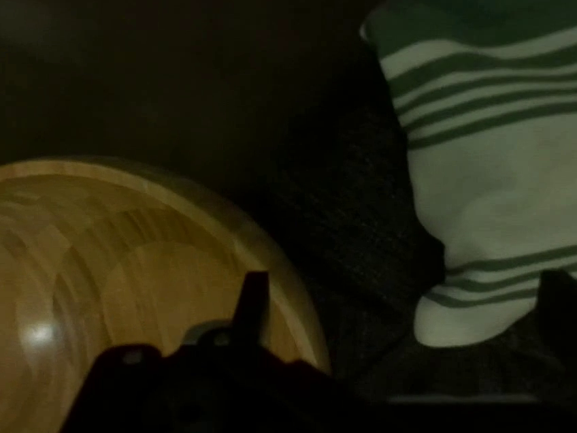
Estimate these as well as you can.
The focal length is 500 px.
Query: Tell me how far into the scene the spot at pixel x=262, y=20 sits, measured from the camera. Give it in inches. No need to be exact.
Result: 15
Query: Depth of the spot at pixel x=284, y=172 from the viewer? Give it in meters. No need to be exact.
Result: 0.34
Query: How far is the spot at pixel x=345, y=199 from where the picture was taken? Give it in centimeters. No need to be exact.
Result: 32
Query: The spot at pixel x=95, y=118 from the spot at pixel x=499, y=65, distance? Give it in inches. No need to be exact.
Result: 12
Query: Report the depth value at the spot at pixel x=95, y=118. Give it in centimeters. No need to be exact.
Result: 41
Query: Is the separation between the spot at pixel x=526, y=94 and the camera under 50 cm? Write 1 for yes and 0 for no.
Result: 1
